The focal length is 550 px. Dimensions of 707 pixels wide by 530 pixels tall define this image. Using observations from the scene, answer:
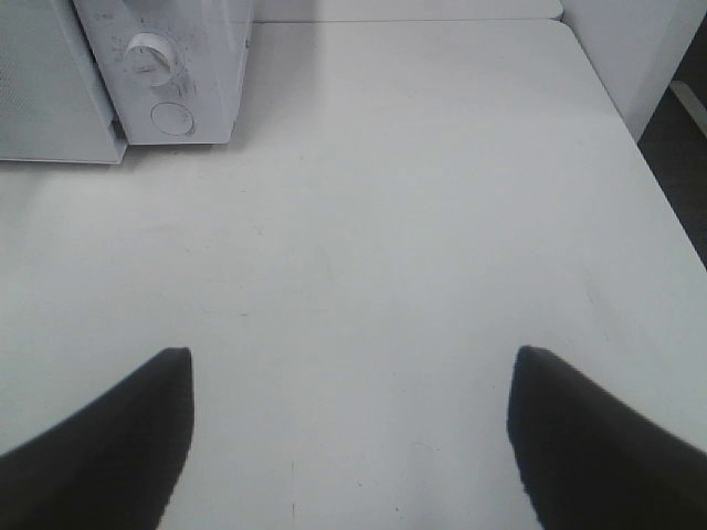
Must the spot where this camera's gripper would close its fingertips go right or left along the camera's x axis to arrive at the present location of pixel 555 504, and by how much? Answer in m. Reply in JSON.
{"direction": "right", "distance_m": 0.036}

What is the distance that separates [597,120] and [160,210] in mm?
434

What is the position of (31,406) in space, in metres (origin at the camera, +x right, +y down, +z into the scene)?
(-0.213, 0.108, 0.368)

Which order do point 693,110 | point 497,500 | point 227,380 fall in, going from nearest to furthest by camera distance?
point 497,500, point 227,380, point 693,110

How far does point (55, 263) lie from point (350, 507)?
0.297 metres

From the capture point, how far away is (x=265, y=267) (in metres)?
0.441

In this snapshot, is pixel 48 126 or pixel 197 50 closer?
pixel 197 50

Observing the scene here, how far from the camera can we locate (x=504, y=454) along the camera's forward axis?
349 mm

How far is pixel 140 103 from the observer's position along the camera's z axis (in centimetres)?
47.4

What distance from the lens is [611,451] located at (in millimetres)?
82

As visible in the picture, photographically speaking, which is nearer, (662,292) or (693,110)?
(662,292)

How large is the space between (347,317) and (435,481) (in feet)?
0.420

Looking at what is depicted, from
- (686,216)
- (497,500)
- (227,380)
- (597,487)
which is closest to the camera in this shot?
(597,487)

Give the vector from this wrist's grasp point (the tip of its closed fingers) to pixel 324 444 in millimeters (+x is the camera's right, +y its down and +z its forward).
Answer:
(-19, 96, 232)

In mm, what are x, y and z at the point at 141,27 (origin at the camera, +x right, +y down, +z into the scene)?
(-160, -164, 421)

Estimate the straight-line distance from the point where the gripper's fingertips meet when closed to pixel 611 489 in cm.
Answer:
5.4

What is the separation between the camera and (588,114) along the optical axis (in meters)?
0.572

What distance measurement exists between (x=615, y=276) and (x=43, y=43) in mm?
482

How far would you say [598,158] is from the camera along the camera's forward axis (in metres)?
0.529

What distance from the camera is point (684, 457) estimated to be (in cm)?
7.6

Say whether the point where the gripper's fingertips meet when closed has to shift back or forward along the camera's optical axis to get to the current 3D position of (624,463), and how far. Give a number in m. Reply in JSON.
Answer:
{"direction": "back", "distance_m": 0.043}

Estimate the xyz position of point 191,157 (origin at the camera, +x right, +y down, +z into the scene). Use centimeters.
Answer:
(-15.3, -8.2, 52.5)

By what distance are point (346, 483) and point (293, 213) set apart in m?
0.227

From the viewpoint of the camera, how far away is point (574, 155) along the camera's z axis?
0.531m

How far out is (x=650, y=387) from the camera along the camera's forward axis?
37.9 centimetres

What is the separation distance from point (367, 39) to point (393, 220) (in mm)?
289

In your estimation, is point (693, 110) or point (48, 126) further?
point (693, 110)
